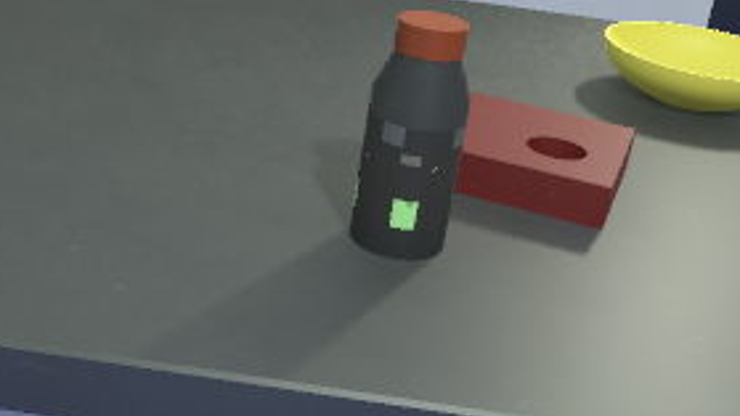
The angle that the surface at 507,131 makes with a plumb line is 90°.
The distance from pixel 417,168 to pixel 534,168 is 100 millimeters.
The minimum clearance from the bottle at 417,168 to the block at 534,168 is 48 millimeters.
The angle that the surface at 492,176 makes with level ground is 89°.
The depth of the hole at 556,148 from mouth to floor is 9 millimeters.
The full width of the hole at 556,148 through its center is 31 millimeters.
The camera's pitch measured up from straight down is 66°.
